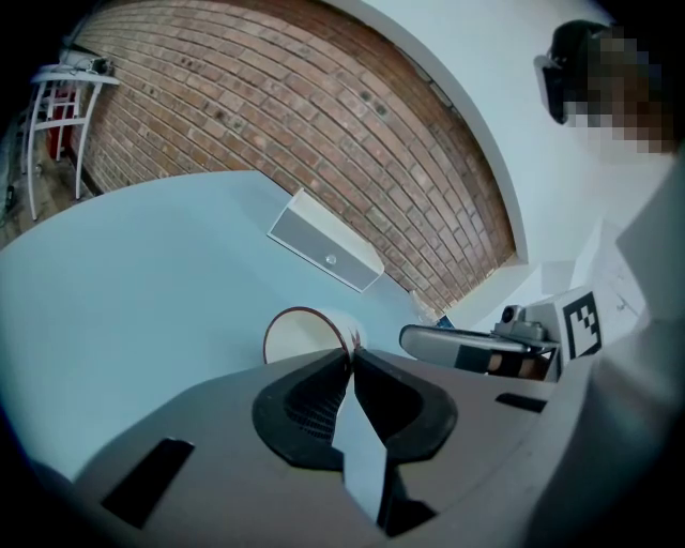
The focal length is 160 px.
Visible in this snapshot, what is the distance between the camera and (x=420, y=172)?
0.51 m

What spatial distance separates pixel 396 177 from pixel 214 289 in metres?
0.61

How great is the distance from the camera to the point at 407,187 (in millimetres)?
541

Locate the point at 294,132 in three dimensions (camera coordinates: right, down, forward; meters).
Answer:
(-0.165, -0.461, 0.417)

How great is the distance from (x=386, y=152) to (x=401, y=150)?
5.6cm

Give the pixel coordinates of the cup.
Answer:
(300, 335)

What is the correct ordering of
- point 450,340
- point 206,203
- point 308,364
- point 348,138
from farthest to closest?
1. point 348,138
2. point 206,203
3. point 450,340
4. point 308,364

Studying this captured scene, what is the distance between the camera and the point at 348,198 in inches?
21.74

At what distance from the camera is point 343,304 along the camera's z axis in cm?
29.4

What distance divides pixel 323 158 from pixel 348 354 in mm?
579

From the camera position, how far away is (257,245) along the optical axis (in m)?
0.23

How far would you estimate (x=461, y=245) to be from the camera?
68.3 centimetres

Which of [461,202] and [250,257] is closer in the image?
[250,257]

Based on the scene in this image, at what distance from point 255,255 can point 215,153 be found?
0.56 metres

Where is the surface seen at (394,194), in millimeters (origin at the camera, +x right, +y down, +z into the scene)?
(182, -292, 552)

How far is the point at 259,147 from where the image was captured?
1.406 ft

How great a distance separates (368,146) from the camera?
460mm

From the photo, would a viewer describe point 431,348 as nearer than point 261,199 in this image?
Yes
